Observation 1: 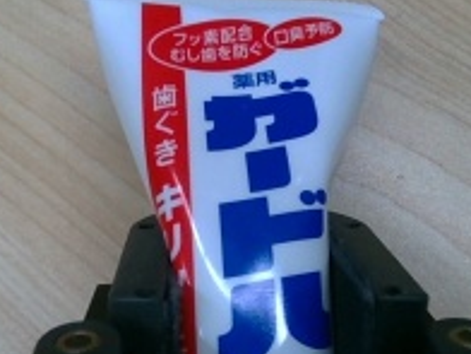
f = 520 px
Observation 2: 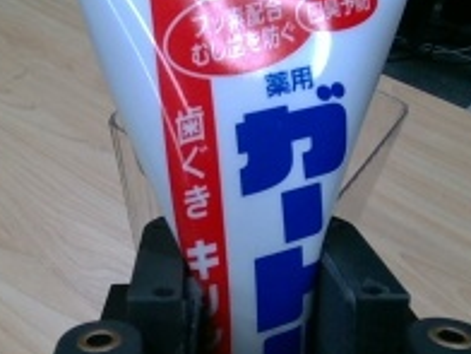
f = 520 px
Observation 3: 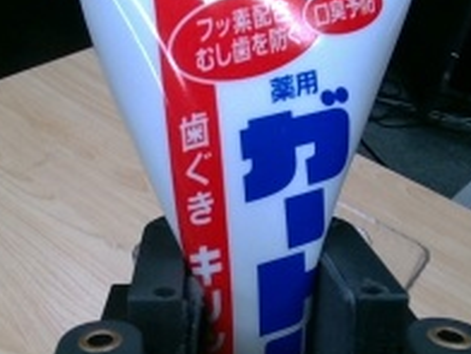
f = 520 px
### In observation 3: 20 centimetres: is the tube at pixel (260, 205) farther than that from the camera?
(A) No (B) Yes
(A)

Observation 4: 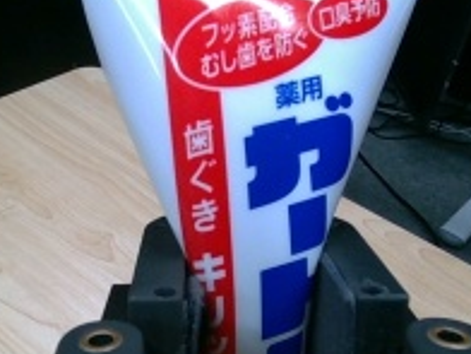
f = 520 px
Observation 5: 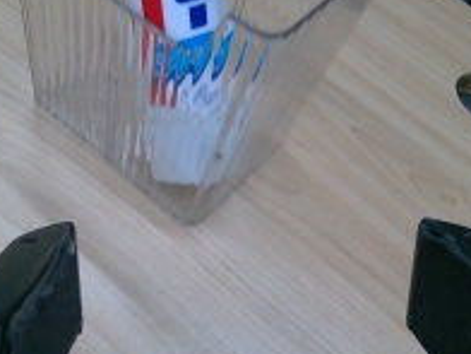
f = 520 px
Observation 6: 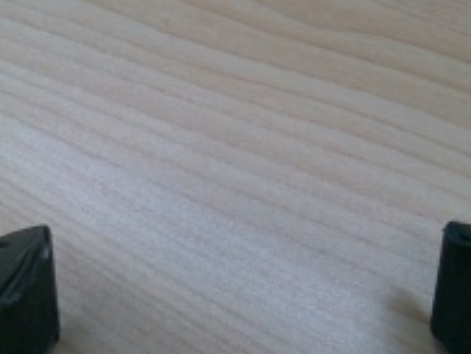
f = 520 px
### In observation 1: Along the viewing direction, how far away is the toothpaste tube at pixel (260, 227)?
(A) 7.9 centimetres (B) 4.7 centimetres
(A)

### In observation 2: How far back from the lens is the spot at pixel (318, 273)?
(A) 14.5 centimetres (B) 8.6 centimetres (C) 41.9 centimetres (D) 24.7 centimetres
(B)

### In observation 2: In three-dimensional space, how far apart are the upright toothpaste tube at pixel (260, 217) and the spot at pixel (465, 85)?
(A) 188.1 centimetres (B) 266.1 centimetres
(A)

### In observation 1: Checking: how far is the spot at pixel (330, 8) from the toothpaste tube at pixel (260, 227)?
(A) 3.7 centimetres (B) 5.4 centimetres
(A)

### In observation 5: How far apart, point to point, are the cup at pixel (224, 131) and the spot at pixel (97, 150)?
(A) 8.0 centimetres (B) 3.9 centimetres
(A)

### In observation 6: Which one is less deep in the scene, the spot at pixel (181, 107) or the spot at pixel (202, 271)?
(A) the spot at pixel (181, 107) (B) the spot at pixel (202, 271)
(B)

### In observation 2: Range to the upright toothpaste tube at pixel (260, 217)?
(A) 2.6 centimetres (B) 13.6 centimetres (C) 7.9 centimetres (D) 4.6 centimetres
(C)

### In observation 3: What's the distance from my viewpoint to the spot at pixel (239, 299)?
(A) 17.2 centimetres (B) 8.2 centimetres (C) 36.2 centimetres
(B)

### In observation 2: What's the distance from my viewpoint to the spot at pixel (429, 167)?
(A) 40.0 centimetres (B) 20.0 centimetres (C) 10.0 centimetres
(A)

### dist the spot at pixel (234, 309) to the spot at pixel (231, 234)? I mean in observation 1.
1.1 centimetres

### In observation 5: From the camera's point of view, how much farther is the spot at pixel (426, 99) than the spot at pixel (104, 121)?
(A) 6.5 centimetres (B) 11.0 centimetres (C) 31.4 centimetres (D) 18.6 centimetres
(B)

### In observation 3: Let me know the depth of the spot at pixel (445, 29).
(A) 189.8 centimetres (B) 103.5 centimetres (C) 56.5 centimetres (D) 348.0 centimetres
(A)

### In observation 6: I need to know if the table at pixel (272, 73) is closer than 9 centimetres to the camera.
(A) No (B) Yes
(A)

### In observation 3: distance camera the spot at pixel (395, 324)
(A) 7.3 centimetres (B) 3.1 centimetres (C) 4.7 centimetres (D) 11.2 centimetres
(A)

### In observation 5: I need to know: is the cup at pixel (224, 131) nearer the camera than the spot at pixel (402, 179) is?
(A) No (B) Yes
(B)

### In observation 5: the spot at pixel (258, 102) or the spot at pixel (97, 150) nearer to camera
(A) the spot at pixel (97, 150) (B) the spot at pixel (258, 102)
(B)

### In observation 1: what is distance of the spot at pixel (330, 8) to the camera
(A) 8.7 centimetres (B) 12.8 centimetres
(A)

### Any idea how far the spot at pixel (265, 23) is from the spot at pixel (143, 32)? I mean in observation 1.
1.9 centimetres

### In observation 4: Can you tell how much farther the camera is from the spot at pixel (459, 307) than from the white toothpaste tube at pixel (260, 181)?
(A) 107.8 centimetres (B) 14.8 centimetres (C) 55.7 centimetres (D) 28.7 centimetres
(D)

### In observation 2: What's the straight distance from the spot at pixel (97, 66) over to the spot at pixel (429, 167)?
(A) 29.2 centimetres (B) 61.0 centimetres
(A)

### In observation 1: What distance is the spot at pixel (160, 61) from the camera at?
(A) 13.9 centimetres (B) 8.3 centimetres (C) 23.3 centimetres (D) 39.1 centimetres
(B)

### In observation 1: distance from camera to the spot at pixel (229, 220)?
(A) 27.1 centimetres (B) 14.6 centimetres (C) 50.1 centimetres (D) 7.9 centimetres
(D)

